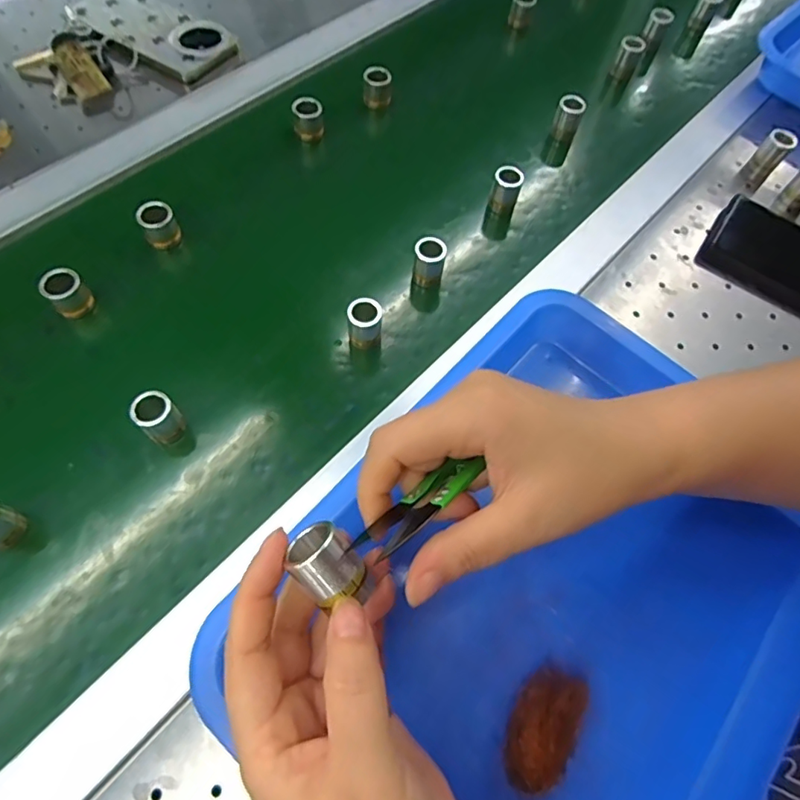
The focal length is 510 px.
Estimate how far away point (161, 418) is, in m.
0.306
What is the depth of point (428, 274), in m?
0.369
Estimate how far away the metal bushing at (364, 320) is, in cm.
35.4
